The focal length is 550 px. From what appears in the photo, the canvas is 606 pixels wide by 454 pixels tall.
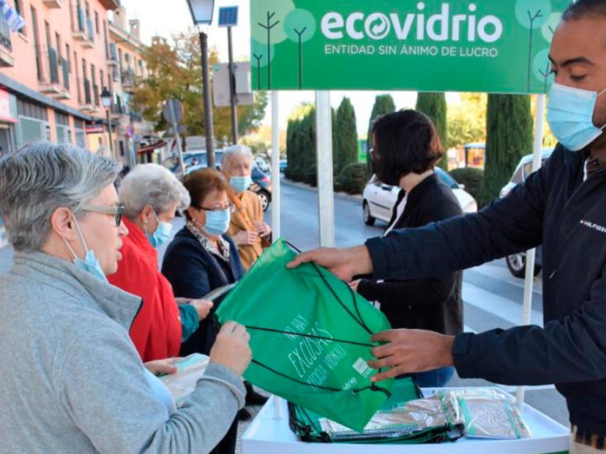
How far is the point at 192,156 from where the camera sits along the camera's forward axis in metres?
20.2

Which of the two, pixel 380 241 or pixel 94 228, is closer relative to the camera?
pixel 94 228

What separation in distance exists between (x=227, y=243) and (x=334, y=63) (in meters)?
1.97

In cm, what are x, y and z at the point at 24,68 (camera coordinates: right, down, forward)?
(-899, -512, 1767)

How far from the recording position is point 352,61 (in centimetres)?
207

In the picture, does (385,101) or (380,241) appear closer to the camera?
(380,241)

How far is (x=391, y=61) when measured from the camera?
6.89 ft

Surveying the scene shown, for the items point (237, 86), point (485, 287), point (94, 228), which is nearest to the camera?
point (94, 228)

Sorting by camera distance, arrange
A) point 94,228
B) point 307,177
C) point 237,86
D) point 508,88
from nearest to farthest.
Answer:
1. point 94,228
2. point 508,88
3. point 237,86
4. point 307,177

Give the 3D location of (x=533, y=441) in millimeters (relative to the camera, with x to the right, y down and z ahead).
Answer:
(760, 705, 1790)

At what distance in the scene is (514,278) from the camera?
27.1ft

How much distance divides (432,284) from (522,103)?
47.1 ft

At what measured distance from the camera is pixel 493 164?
51.2 feet

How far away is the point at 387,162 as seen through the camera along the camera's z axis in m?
2.46

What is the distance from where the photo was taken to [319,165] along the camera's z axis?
2291 millimetres

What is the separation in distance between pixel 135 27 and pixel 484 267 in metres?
56.5

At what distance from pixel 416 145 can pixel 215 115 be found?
28486 millimetres

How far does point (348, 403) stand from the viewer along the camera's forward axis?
1.63 meters

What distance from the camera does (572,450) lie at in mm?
1595

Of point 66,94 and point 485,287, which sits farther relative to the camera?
point 66,94

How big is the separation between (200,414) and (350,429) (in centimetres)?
59

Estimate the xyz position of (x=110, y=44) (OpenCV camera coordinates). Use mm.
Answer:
(-13692, -12940, 38844)

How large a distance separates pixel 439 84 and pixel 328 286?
38.7 inches
